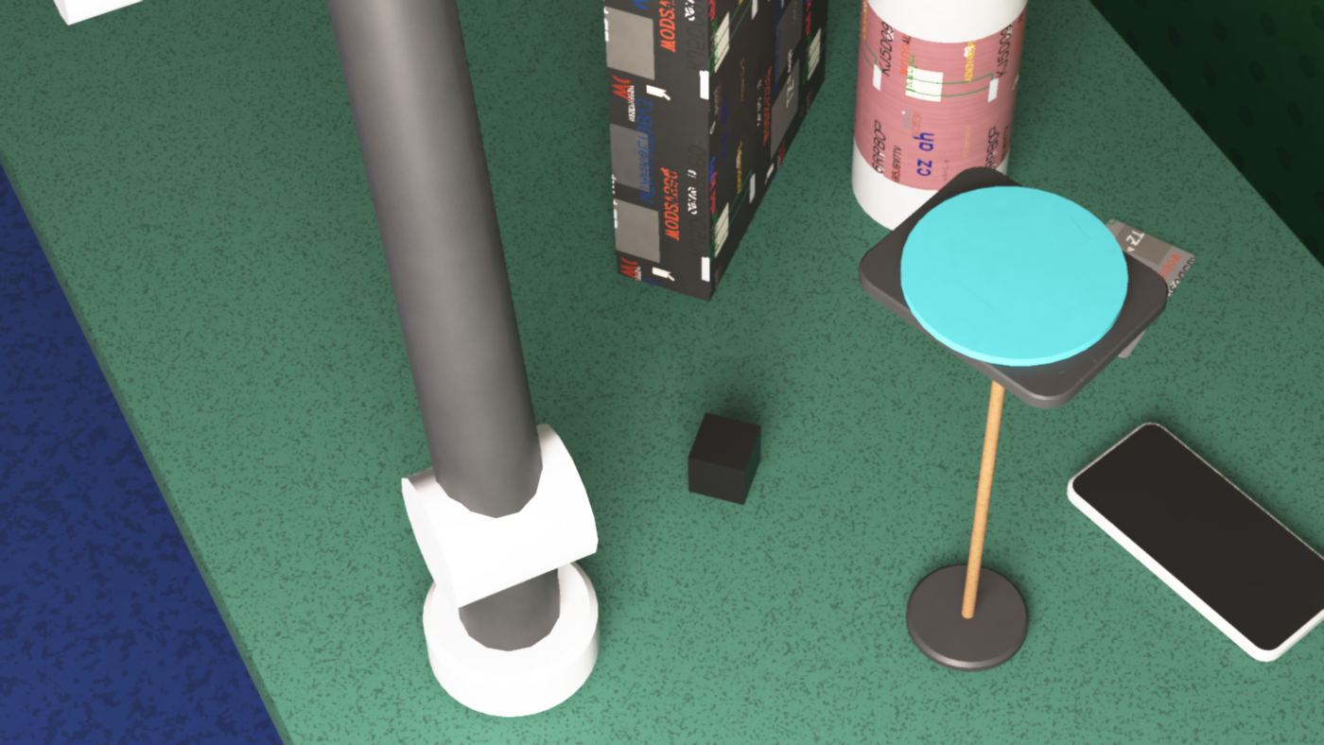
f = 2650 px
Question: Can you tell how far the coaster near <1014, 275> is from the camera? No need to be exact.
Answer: 1.1 m

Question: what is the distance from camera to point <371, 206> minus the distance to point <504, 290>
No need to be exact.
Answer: 0.4 m

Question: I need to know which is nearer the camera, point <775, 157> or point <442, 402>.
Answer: point <442, 402>

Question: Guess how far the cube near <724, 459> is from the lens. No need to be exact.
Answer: 1.4 m

